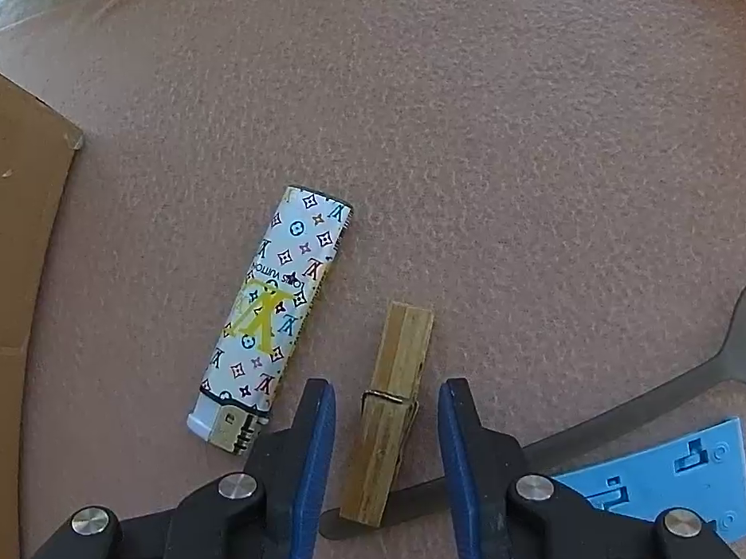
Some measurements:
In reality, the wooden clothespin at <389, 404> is 0.014 meters wide.
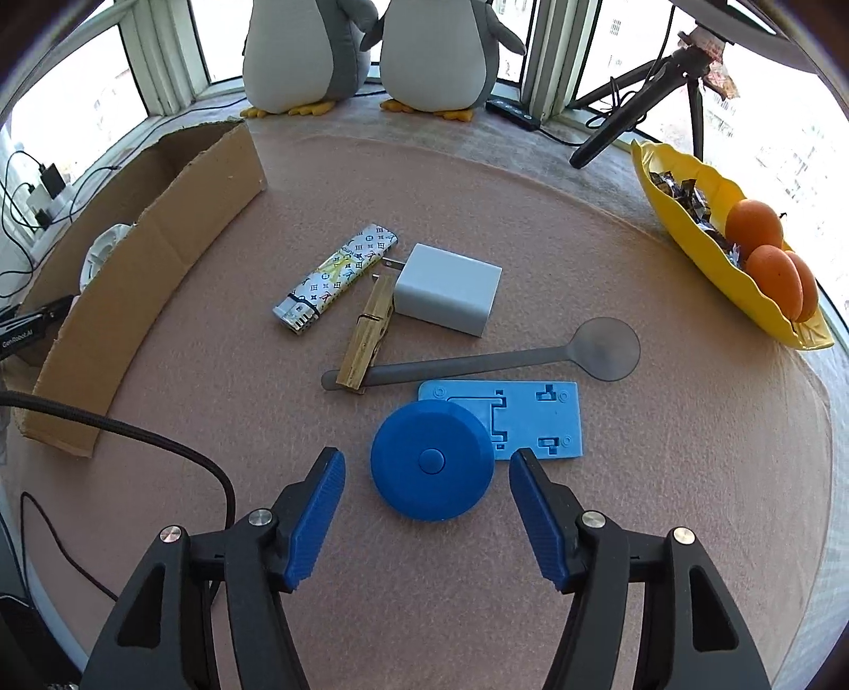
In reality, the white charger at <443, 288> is 0.045 meters wide.
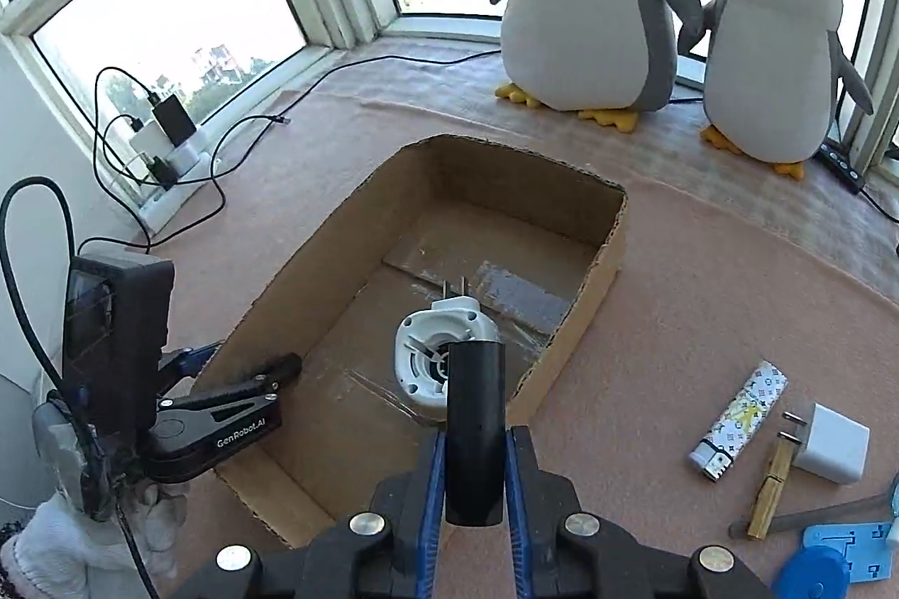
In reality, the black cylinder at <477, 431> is 0.016 meters wide.
